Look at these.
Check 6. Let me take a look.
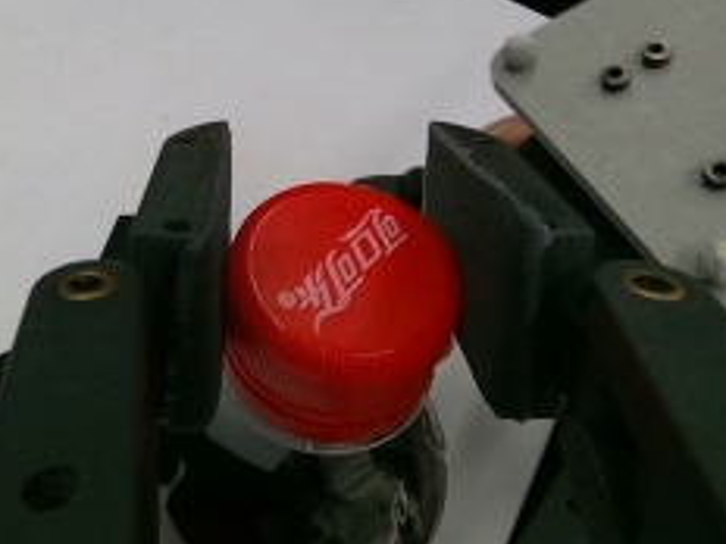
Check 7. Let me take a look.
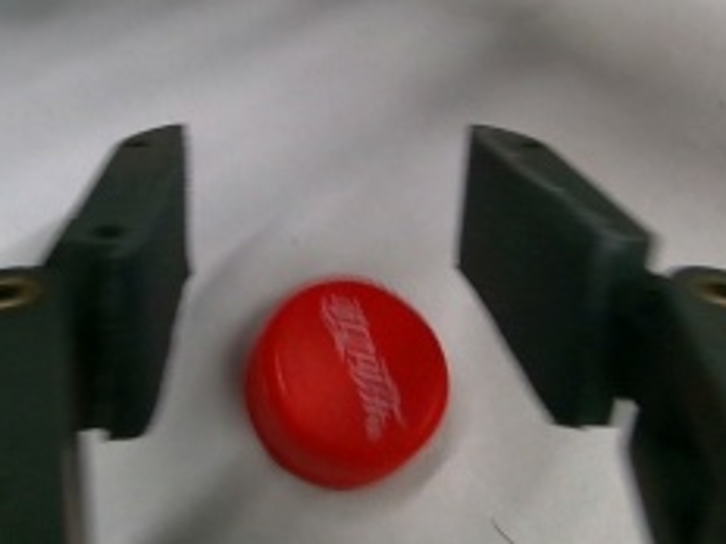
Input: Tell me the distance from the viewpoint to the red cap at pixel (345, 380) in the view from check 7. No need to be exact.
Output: Somewhere near 106 millimetres.
